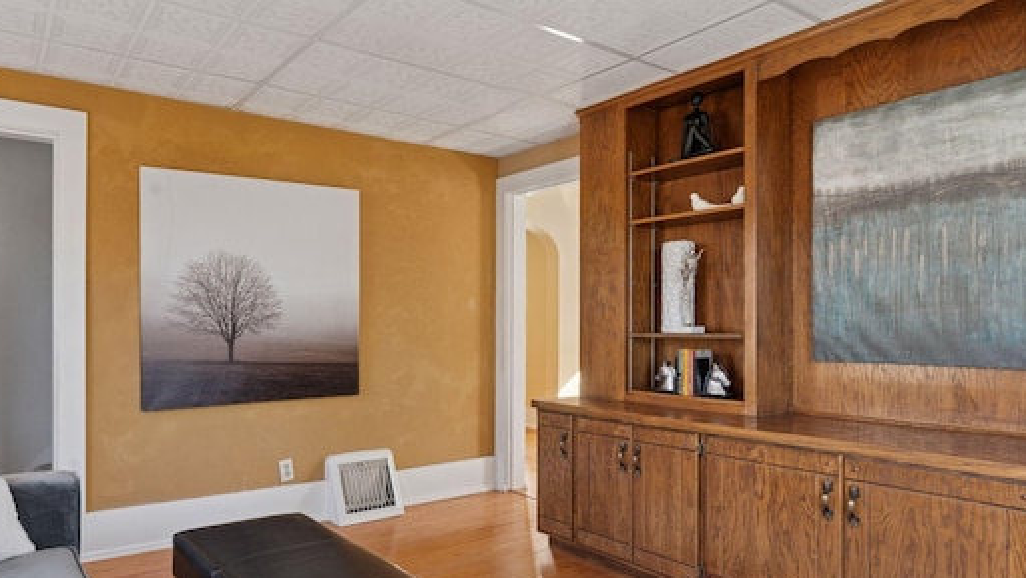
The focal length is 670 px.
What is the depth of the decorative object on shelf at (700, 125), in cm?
344.7
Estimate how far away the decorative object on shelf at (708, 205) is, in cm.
339.1
